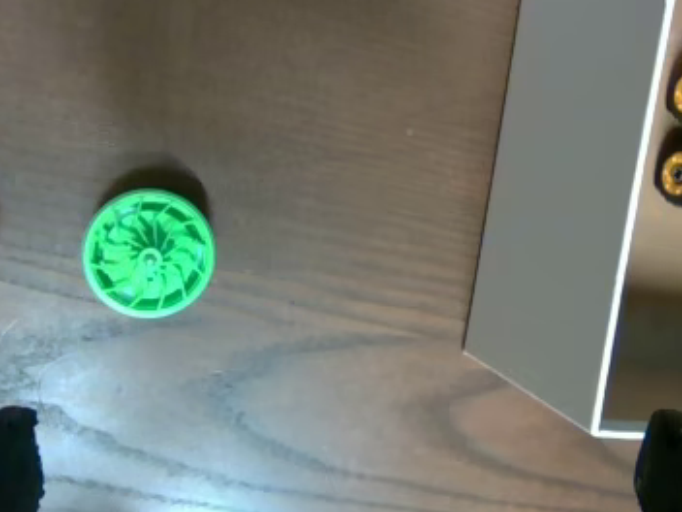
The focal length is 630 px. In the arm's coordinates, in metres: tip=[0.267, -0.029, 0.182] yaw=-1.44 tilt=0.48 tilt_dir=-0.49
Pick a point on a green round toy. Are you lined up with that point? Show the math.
Green round toy: pixel (146, 253)
Where the gripper would land: (208, 275)
Error right in the image ≈ -0.024 m
Error up in the image ≈ 0.009 m
Image right, in the arm's axes = (cos(yaw), sin(yaw)) = (cos(-1.44), sin(-1.44)) = (0.130, -0.991)
Image up, in the arm's axes = (-sin(yaw), cos(yaw)) = (0.991, 0.130)
Move = error right × image right + error up × image up = -0.024 × (0.130, -0.991) + 0.009 × (0.991, 0.130) = (0.006, 0.025) m
New position = tip + move = (0.267, -0.029) + (0.006, 0.025) = (0.273, -0.004) m
Distance to move = √(0.006² + 0.025²) = 0.026 m
Lined up (within 0.02 m)? 0.026 ≥ 0.02, so no
